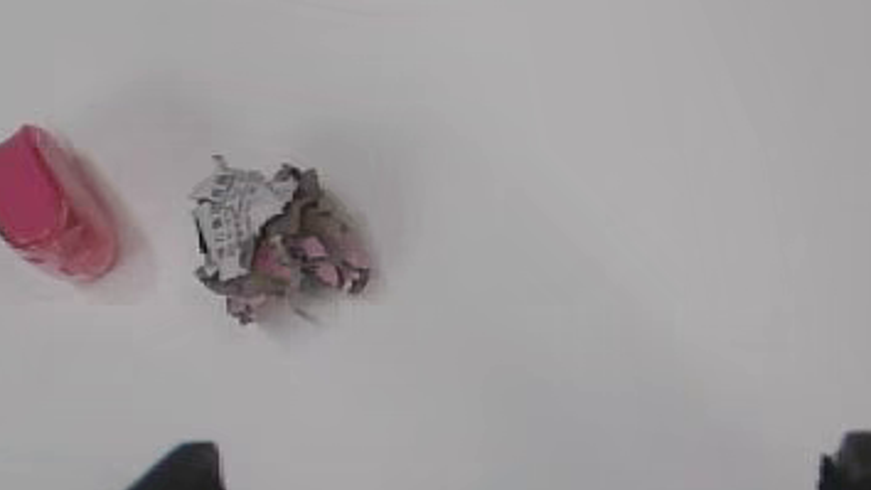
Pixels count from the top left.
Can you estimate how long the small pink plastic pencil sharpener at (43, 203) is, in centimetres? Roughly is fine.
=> Probably 4 cm.
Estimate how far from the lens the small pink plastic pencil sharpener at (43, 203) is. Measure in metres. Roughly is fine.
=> Approximately 0.30 m.
